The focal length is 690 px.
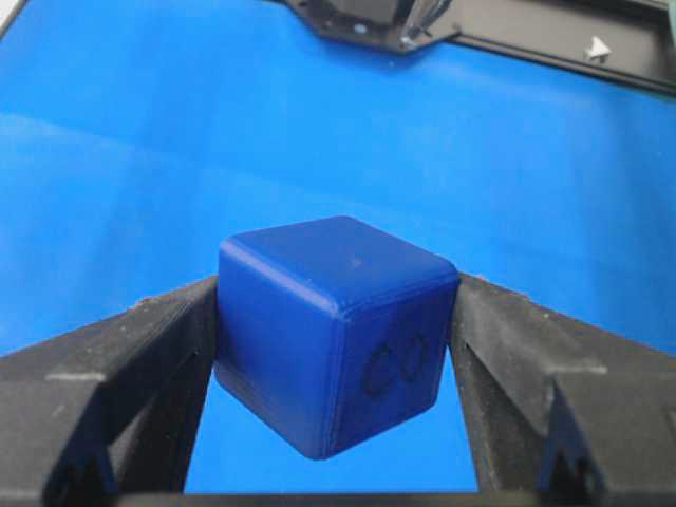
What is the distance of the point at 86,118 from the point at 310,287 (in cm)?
49.1

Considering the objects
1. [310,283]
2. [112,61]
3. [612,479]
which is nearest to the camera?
[612,479]

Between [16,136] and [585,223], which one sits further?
[585,223]

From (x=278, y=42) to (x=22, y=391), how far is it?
618 mm

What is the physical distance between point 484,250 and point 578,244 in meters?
0.090

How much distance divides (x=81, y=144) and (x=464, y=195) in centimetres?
31.9

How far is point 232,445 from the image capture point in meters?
0.431

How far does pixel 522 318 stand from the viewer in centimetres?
11.5

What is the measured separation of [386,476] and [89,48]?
17.45 inches

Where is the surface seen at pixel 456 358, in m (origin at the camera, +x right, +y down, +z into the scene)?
(0.025, 0.019, 0.138)

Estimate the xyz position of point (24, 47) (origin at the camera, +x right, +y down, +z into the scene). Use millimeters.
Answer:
(-266, -185, 590)

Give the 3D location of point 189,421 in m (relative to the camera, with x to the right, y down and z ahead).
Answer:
(-0.028, 0.032, 0.135)

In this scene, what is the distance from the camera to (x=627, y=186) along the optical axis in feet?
2.108

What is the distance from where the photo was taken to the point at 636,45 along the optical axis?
772mm

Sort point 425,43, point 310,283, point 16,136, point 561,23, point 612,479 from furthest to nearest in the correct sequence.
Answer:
point 561,23
point 425,43
point 16,136
point 310,283
point 612,479

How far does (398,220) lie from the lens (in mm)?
567

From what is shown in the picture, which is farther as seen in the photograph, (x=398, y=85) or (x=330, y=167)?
(x=398, y=85)

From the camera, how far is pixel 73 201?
1.674 feet

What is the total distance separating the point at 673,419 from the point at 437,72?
0.638 m

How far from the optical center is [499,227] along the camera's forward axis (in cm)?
58.4

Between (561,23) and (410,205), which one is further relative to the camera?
(561,23)

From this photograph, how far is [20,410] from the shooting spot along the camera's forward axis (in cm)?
8.0

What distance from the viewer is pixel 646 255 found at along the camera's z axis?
1.967ft
